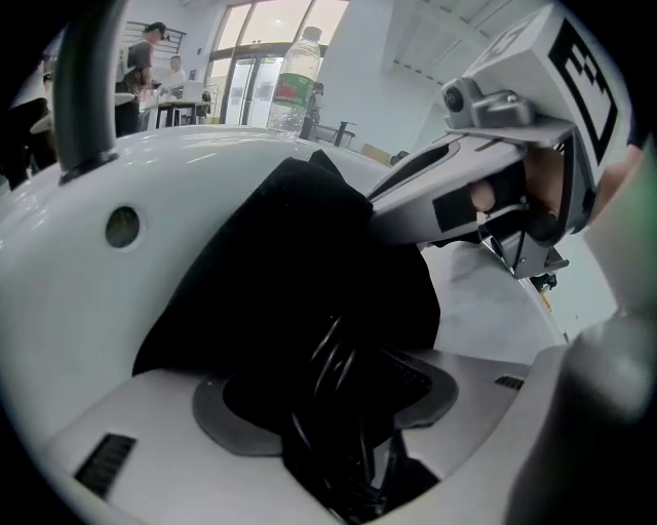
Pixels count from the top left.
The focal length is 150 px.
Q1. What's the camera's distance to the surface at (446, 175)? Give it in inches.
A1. 2.0 in

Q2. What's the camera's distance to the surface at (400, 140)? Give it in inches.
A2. 95.3 in

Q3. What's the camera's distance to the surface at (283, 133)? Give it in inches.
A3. 8.8 in

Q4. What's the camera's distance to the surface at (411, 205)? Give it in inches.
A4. 2.5 in

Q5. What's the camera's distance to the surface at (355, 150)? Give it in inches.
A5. 105.1 in

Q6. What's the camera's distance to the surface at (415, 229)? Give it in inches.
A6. 2.8 in

